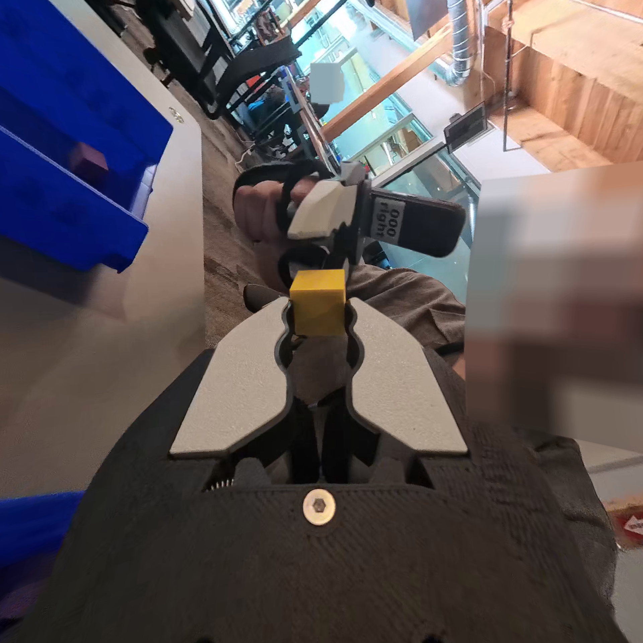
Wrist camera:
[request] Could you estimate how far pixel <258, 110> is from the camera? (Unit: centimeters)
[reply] 388.9 centimeters, roughly.
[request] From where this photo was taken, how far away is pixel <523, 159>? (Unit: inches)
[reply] Approximately 132.6 inches.
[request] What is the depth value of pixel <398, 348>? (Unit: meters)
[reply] 0.094 meters.
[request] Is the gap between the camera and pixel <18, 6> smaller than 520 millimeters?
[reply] Yes
